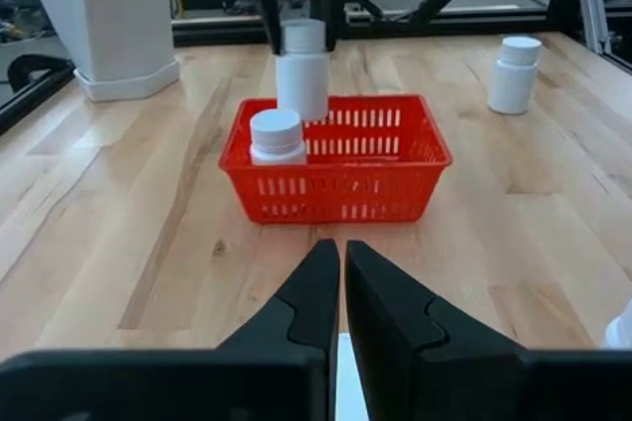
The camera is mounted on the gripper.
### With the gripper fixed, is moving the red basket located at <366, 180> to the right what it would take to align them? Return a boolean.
false

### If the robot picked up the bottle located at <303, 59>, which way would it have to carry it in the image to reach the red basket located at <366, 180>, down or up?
down

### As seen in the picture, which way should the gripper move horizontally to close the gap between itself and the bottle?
left

